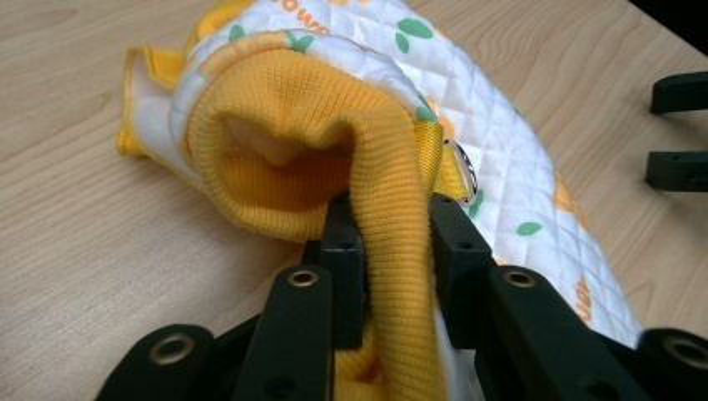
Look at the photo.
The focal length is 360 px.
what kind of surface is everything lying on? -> it's lying on a light surface with a wood grain look.
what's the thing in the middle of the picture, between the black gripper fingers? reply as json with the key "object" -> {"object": "yellow ribbed fabric edge of a quilted garment"}
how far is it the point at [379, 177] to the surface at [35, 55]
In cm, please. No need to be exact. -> Measured in 3D, the distance from the point at [379, 177] to the surface at [35, 55] is 18 cm.
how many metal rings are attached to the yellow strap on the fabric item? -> there's one metal ring on the strap.
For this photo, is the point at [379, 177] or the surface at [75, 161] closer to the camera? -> From the camera's viewpoint, the closer of the point at [379, 177] and the surface at [75, 161] is the point at [379, 177].
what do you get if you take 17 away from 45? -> 45 minus 17 is 28.
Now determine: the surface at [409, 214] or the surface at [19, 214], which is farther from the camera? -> For the surface at [409, 214] versus the surface at [19, 214], the deeper object is the surface at [19, 214].
